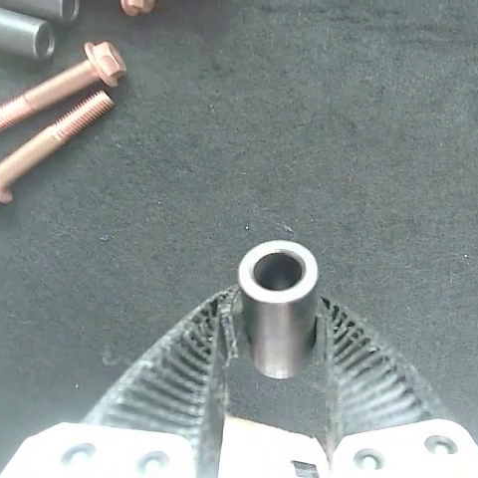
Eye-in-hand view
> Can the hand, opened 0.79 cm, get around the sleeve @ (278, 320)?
nope
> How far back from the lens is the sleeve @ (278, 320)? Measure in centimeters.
The camera is 11.0 cm from the sleeve @ (278, 320).
